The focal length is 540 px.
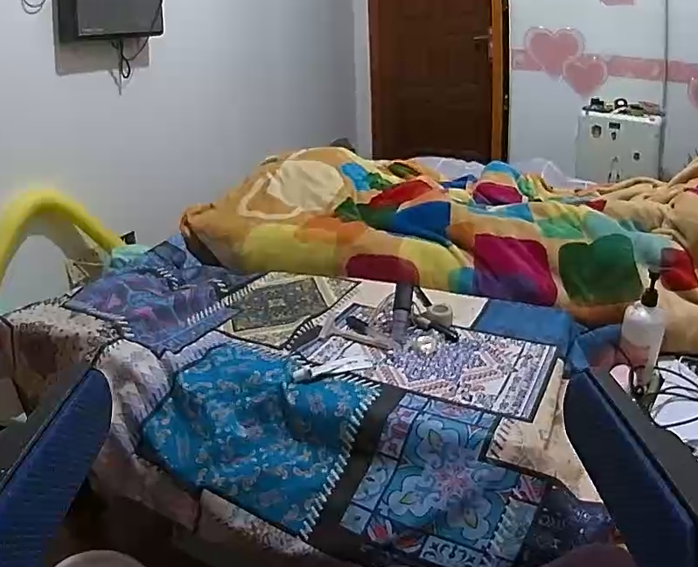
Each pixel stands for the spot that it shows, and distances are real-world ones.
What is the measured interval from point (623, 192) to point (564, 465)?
0.943 meters

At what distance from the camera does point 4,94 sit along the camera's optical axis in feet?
3.934

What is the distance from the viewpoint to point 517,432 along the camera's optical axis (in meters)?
0.555

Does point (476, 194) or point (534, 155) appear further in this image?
point (534, 155)

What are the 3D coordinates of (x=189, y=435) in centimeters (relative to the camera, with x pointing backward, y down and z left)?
(-64.1, 19.4, 19.8)

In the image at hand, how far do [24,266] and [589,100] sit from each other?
237.0 centimetres

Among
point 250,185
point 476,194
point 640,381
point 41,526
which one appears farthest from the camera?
point 476,194

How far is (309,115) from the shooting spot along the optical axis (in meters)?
2.821

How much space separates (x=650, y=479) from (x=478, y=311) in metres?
0.742

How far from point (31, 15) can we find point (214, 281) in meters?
1.053

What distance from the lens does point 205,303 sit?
86.0 cm

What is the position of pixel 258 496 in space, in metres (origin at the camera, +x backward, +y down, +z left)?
(-0.596, 0.253, 0.104)

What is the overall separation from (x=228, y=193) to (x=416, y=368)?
74.6 cm

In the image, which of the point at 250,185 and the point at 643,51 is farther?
the point at 643,51

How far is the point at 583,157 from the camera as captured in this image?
203.1 cm

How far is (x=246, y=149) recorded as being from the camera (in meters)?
2.339

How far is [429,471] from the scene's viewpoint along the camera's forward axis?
1.855 feet

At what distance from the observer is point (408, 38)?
3.038 meters

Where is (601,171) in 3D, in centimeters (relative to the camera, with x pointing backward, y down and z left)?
(-200.0, -43.5, -103.4)

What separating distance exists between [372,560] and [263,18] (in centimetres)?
235.2

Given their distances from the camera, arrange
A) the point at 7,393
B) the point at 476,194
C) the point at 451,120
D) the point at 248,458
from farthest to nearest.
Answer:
the point at 451,120, the point at 476,194, the point at 7,393, the point at 248,458

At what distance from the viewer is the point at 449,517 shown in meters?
0.532

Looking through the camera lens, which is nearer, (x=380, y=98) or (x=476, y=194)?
(x=476, y=194)
